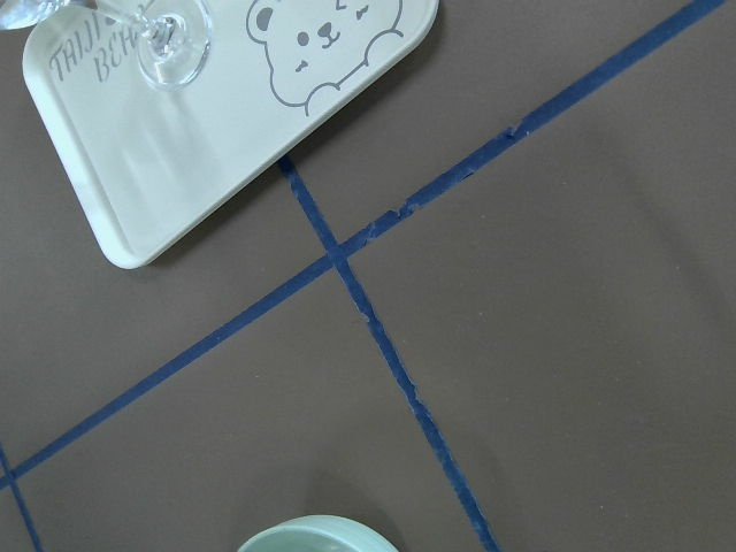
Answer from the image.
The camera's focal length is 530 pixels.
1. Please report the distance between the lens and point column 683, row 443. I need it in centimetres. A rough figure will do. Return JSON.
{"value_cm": 27}
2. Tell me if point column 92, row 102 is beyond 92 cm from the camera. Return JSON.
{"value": false}
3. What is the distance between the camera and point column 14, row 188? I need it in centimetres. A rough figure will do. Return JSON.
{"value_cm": 47}
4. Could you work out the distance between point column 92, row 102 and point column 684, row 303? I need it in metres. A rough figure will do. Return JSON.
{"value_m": 0.44}
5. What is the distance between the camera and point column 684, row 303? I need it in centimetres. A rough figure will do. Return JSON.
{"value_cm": 27}
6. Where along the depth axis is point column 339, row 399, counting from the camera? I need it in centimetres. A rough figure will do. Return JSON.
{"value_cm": 35}
